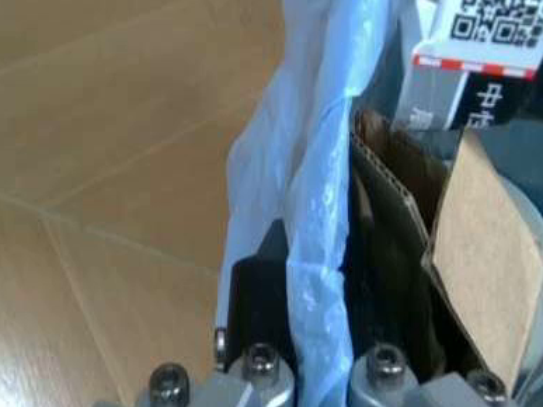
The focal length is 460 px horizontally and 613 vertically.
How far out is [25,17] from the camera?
0.553m

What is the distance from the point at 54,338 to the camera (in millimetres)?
434

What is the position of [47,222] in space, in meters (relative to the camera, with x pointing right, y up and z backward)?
(-0.239, -0.015, -0.474)

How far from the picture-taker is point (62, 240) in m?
0.472

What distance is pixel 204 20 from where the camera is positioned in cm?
64.0

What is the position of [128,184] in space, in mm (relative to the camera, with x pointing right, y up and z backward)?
(-164, 16, -519)

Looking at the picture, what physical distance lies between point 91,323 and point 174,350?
0.086 meters

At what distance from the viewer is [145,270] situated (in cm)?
49.0

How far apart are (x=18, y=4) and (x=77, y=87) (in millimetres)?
111

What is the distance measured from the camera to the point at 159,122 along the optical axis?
561mm

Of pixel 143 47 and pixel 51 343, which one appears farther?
pixel 143 47

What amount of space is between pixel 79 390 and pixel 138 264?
115mm

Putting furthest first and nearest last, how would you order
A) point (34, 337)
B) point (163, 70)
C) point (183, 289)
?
point (163, 70) > point (183, 289) > point (34, 337)

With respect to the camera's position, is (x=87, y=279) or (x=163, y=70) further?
(x=163, y=70)

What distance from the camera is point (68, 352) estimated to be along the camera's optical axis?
1.422 feet

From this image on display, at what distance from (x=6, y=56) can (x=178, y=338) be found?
32.1cm

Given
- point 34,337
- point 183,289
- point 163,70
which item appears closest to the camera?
point 34,337

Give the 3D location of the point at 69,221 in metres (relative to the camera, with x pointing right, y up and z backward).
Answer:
(-0.218, -0.014, -0.482)

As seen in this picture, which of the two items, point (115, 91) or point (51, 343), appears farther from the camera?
point (115, 91)

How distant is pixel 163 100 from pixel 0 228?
21.8cm

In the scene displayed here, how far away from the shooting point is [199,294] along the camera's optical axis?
19.60 inches

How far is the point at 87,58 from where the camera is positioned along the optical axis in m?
0.561

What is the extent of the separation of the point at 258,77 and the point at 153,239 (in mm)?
234
